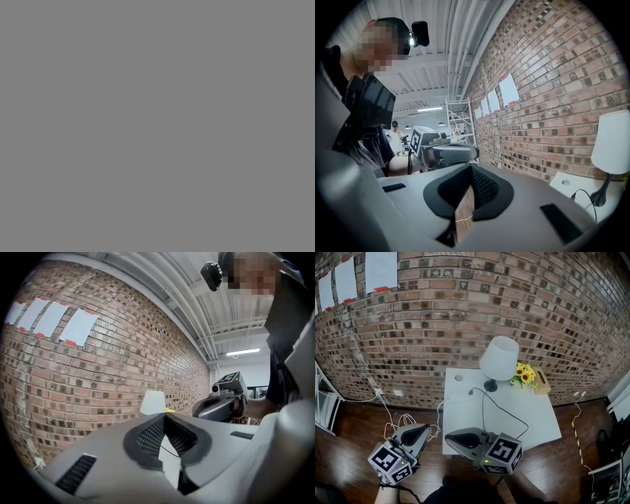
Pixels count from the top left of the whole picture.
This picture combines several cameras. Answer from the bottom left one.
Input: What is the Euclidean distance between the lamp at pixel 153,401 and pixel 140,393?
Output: 21.7 cm
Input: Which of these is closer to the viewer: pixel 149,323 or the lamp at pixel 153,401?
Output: the lamp at pixel 153,401
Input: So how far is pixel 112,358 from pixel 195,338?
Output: 268.6 cm
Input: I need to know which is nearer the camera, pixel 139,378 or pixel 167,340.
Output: pixel 139,378
